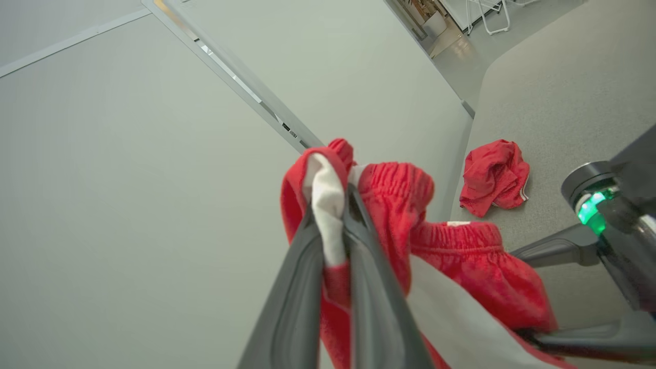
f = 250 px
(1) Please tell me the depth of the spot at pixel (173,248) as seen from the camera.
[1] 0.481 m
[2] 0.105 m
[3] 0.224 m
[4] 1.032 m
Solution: 1
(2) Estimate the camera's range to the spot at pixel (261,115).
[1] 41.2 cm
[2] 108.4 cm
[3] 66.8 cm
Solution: 3
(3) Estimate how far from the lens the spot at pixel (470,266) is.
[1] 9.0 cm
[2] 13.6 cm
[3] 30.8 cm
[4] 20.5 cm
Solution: 2
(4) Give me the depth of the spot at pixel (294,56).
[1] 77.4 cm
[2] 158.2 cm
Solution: 1
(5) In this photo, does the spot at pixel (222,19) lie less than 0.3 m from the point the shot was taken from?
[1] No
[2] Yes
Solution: 1
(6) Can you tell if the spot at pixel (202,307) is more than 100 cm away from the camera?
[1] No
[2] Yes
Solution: 1
